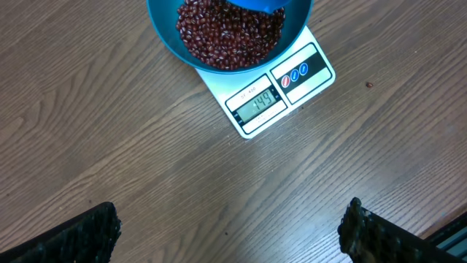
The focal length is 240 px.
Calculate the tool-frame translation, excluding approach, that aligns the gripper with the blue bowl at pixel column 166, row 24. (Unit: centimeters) Left: 7.6cm, up: 6.4cm
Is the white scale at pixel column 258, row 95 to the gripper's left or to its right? Right
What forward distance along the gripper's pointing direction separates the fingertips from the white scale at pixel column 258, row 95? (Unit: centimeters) Approx. 23.9cm
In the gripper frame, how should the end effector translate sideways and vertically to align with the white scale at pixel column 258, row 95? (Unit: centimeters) Right: 3.3cm, down: 2.4cm
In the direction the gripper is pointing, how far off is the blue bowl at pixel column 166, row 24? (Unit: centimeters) Approx. 21.9cm
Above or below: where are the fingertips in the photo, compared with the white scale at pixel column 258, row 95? Below
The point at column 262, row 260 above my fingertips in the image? No
